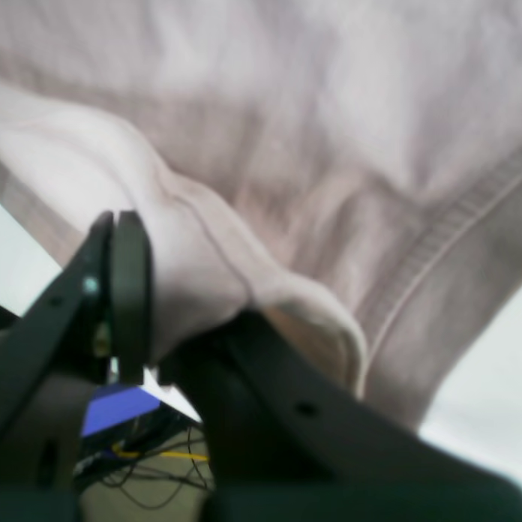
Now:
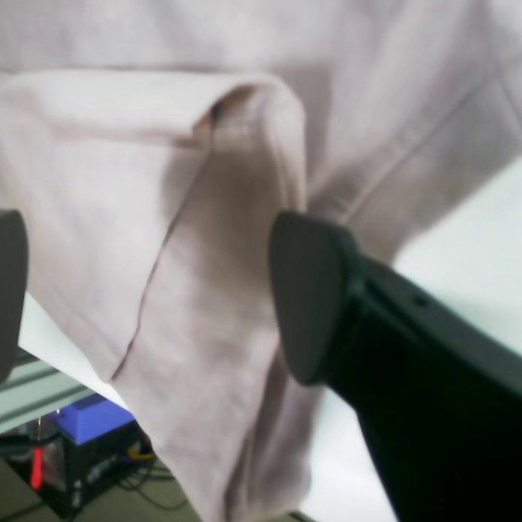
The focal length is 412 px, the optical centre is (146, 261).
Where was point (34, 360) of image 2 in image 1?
hidden
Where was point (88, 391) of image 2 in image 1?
hidden
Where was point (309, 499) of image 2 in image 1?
hidden
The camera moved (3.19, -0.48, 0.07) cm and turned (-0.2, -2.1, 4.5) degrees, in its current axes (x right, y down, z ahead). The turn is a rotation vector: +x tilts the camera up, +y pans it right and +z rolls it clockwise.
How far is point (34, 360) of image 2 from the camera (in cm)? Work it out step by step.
In image 1: hidden, so can't triangulate
Depth by eye ≈ 38.9 cm
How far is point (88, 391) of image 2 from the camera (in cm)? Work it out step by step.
In image 1: hidden, so can't triangulate
Depth by eye ≈ 43.1 cm
